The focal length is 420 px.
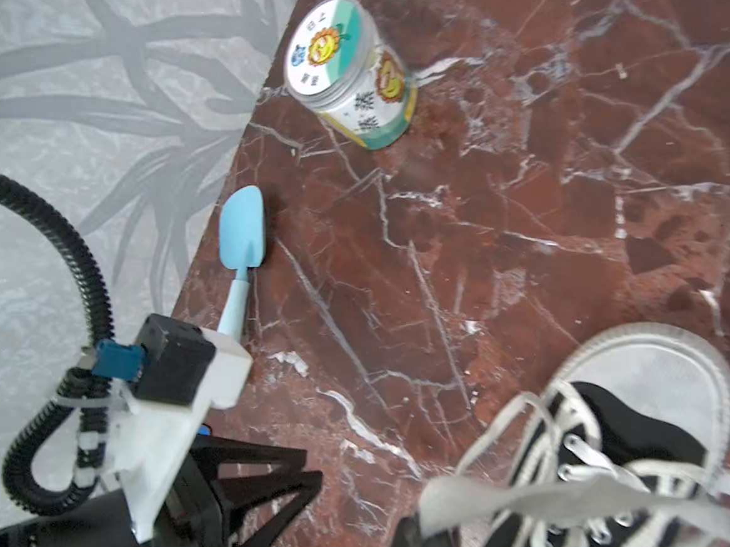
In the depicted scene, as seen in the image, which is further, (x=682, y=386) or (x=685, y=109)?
(x=685, y=109)

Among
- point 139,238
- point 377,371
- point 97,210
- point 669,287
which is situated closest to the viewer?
point 669,287

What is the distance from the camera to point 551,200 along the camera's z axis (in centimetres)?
30.1

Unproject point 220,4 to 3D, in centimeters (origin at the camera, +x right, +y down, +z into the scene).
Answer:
(-16.6, -29.8, 54.2)

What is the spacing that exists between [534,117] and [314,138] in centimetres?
23.6

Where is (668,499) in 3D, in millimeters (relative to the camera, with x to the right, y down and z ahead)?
(151, 105, 189)

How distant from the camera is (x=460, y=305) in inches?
12.93

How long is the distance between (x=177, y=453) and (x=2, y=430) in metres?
0.488

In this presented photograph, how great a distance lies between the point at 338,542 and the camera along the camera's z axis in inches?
13.86

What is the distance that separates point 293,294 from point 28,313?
0.316 m

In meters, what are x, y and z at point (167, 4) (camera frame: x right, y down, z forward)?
(-0.212, -0.277, 0.510)

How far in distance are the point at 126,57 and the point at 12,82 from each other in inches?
4.09

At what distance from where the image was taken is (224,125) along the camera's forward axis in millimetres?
593

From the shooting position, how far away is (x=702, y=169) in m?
0.246

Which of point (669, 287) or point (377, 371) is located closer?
point (669, 287)

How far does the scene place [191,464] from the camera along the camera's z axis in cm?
24.1

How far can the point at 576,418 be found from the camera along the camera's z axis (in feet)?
0.750

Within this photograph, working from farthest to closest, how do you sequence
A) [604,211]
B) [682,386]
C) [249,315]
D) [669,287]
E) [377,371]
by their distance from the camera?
[249,315], [377,371], [604,211], [669,287], [682,386]

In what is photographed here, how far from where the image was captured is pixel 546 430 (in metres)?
0.235

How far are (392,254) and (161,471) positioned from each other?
0.232m

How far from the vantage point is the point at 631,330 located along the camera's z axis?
8.80 inches

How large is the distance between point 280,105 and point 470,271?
31.3cm

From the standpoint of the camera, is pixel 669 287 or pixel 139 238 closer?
pixel 669 287
